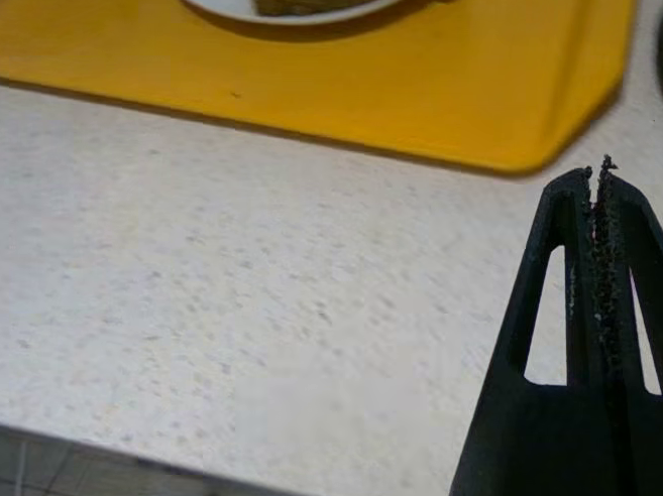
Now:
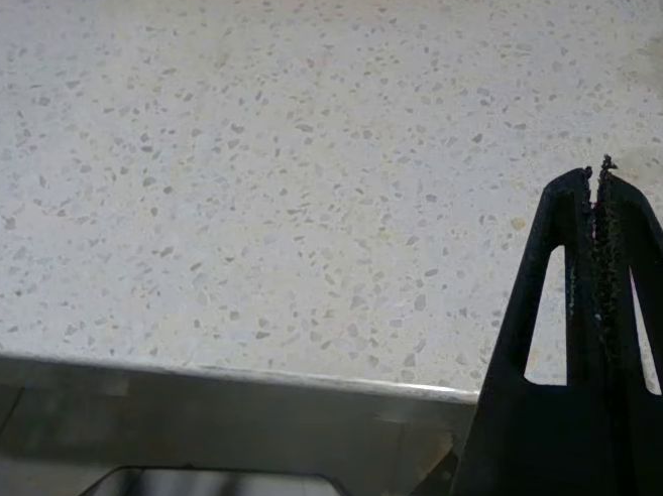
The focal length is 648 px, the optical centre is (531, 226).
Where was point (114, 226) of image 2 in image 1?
[299, 378]
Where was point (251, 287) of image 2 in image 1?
[398, 440]
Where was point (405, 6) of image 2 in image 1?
[519, 202]
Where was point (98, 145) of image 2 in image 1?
[286, 307]
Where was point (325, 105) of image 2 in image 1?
[455, 288]
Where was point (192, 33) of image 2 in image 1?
[355, 213]
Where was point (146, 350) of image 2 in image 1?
[322, 483]
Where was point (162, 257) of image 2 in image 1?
[334, 408]
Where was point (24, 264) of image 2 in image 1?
[235, 403]
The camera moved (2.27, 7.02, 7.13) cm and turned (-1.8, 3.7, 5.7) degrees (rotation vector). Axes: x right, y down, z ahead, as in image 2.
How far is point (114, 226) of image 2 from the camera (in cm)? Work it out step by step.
Same point in image 1: (299, 378)
Lens distortion: small
Without the rotation = (299, 378) rotated by (1.8, -3.7, -5.7) degrees = (268, 385)
Shift in y = 385 - 226 = 159 px
Pixels from centre = 385 - 226 = 159 px
Depth = (focal length * move down - pixels from centre * move ahead) / shift = (648 * 7.02 - 159 * 7.13) / 159 = (4548.96 - 1133.67) / 159 = 3415.29 / 159 = 21.5 cm
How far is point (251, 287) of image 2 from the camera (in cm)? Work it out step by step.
Same point in image 1: (398, 440)
Lens distortion: small
Without the rotation = (398, 440) rotated by (1.8, -3.7, -5.7) degrees = (377, 435)
Shift in y = 435 - 287 = 148 px
Pixels from centre = 435 - 226 = 209 px
Depth = (focal length * move down - pixels from centre * move ahead) / shift = (648 * 7.02 - 209 * 7.13) / 148 = (4548.96 - 1490.17) / 148 = 3058.79 / 148 = 20.7 cm
